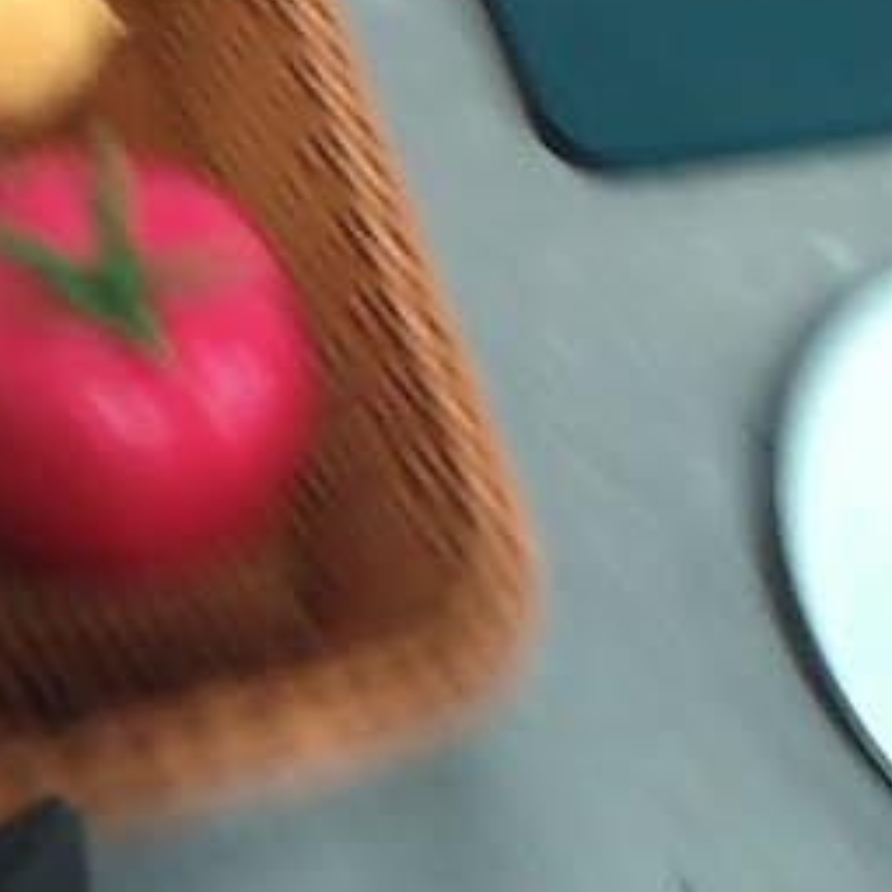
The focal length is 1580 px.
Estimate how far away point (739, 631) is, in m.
0.387
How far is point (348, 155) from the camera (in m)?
0.341
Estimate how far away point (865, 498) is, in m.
0.411
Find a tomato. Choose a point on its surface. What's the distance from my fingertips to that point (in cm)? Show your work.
Where the fingertips would meet: pixel (612, 834), depth ≈ 12.3 cm
Tomato: pixel (103, 337), depth ≈ 28.5 cm
Forward = object depth − fingertip depth = 28.5 − 12.3 = 16.2 cm
Right of the fingertips ≈ -9.0 cm
Down from the fingertips ≈ -5.0 cm
Distance = √(forward² + right² + down²) = √(16.2² + (-9.0)² + (-5.0)²) = 19.2 cm
